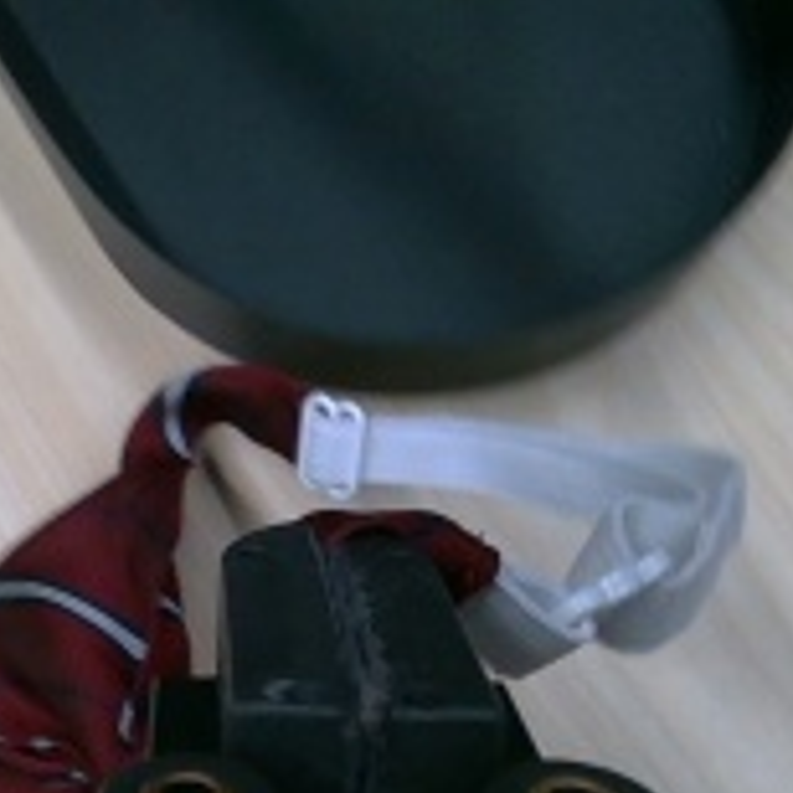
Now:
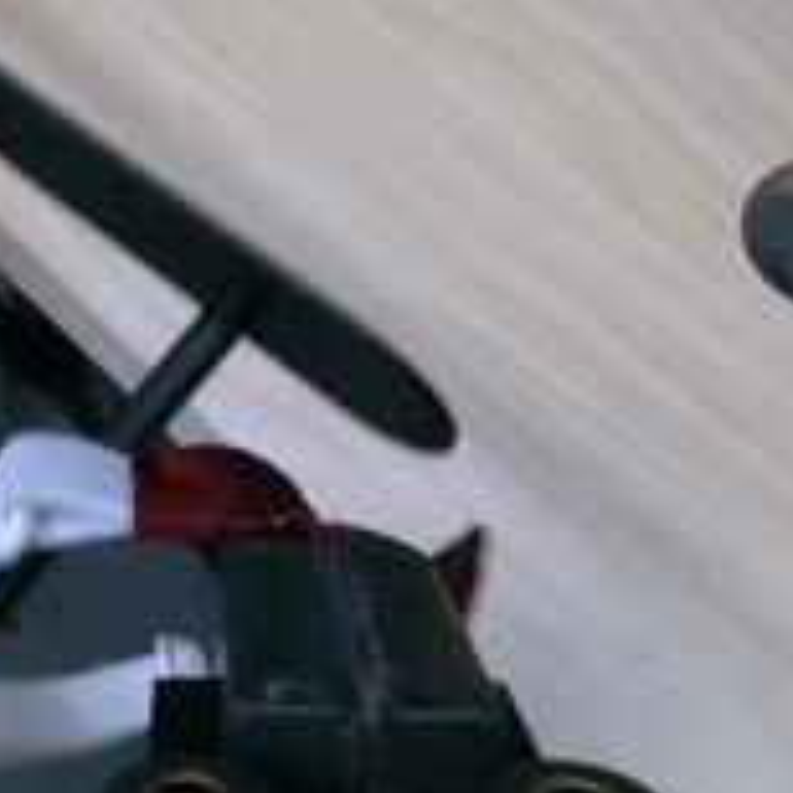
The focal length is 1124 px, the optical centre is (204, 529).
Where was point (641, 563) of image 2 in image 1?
out of view
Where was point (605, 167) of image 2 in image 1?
out of view
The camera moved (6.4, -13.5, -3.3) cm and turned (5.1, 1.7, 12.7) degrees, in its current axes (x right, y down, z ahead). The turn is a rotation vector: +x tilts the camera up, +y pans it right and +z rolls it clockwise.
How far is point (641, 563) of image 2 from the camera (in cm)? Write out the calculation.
Match in image 1: out of view, so can't triangulate
Depth by eye: about 28.2 cm
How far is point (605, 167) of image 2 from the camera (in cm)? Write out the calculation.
Match in image 1: out of view, so can't triangulate
Depth by eye: about 31.5 cm
